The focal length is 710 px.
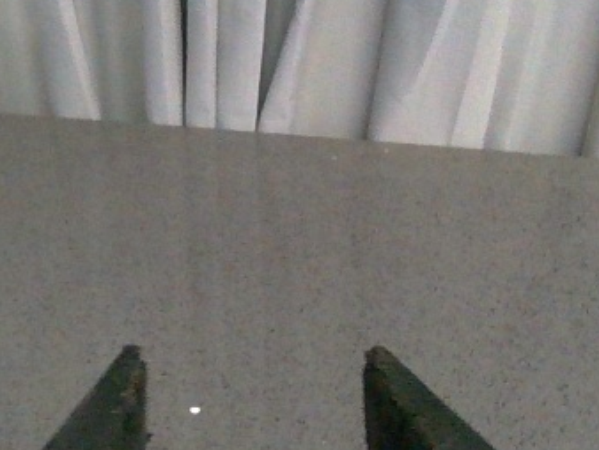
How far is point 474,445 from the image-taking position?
81 mm

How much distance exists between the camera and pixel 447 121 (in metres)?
0.643

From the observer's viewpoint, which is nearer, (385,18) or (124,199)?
(124,199)

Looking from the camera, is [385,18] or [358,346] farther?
[385,18]

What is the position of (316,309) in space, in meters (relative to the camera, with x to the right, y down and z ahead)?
(0.010, 0.054, 0.467)

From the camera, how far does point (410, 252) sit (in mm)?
526

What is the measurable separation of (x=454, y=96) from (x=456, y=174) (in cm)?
6.7

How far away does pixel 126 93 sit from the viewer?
0.689 meters

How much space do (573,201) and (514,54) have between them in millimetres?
129

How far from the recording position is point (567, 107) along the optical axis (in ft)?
2.140

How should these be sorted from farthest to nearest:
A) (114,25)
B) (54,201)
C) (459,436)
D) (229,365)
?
1. (114,25)
2. (54,201)
3. (229,365)
4. (459,436)

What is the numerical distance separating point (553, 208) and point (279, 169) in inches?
8.73

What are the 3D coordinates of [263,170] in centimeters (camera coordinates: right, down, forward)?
(-3.2, -4.7, 61.7)

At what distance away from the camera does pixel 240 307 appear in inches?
18.25

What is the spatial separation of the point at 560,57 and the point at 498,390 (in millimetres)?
331

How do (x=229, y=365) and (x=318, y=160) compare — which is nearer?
(x=229, y=365)

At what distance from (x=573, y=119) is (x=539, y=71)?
0.060 m

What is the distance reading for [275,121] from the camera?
2.186 feet

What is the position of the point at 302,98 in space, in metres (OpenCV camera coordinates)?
(0.001, -0.118, 0.660)

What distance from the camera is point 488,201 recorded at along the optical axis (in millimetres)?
590

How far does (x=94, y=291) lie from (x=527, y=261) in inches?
11.94

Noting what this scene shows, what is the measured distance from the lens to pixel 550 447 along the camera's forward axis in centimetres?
38.7

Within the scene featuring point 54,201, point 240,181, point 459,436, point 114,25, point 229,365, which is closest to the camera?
point 459,436
